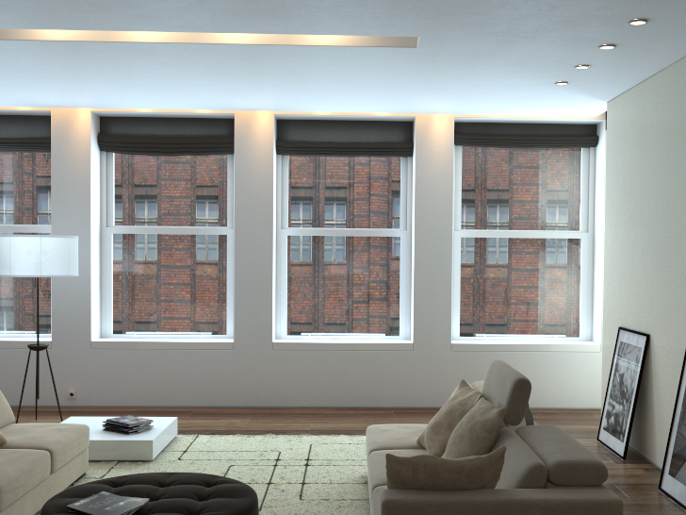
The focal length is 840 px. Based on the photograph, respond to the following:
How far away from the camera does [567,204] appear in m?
8.94

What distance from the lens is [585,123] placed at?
879cm

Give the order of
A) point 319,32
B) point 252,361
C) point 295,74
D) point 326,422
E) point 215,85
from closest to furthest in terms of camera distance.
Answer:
point 319,32
point 295,74
point 215,85
point 326,422
point 252,361

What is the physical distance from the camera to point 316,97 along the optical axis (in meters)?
7.62

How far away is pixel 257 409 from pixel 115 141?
10.3 ft

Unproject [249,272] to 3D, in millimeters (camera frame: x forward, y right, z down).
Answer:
(8594, -956, 151)

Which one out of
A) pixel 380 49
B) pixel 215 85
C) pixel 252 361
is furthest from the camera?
pixel 252 361

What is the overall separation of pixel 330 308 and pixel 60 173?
307cm

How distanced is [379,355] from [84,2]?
15.8 ft

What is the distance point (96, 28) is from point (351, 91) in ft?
8.24

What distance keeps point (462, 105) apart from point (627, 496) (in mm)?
3960

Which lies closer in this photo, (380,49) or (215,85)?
(380,49)

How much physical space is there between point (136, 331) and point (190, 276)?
2.69 ft

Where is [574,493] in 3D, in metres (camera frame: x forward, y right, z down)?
(3.45, 0.97, 0.99)

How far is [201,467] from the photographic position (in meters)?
6.11

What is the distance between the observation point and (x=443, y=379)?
8.59m

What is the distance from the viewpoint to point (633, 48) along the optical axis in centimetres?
563

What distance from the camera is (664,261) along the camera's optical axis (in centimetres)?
612

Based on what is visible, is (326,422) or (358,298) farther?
(358,298)

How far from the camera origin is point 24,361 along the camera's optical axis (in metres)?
8.61

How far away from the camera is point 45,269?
24.3 feet

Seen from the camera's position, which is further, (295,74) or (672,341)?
(295,74)

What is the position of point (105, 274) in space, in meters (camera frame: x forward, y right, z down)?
(8.93, -2.51, 0.18)
